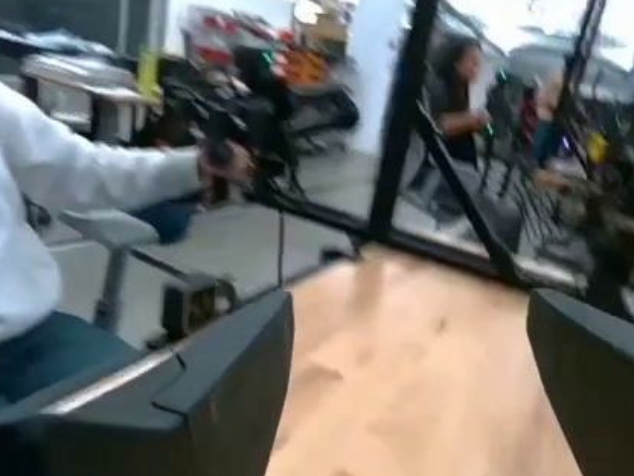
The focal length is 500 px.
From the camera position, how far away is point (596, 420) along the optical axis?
3.03 inches

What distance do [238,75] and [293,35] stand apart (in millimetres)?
4277

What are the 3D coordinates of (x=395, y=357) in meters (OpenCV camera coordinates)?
(0.078, 0.118, 0.486)

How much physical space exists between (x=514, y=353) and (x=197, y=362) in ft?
1.742

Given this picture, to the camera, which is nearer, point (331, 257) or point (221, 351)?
point (221, 351)

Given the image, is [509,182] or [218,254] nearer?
[509,182]

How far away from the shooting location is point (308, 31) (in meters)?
4.787

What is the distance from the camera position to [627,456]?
69 millimetres

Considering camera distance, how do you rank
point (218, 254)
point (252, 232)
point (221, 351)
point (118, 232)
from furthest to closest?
1. point (252, 232)
2. point (218, 254)
3. point (118, 232)
4. point (221, 351)

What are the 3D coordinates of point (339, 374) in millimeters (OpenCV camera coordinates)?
(21, 122, 445)

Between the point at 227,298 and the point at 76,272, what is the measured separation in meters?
1.963

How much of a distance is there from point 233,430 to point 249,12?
5.221 metres

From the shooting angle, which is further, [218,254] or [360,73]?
[360,73]

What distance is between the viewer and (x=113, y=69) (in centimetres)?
304.6

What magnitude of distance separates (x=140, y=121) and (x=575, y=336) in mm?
3241

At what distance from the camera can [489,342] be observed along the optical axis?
0.550m

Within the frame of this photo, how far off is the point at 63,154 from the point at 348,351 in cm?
60.1

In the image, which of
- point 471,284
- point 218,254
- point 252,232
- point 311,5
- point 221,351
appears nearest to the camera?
point 221,351

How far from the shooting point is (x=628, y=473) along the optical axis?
7.0 centimetres

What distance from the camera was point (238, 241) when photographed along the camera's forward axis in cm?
293.1

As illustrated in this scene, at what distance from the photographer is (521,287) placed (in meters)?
0.724

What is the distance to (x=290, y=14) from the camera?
15.609 ft

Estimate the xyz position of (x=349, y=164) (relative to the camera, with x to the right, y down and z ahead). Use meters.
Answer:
(0.339, -0.746, 4.987)
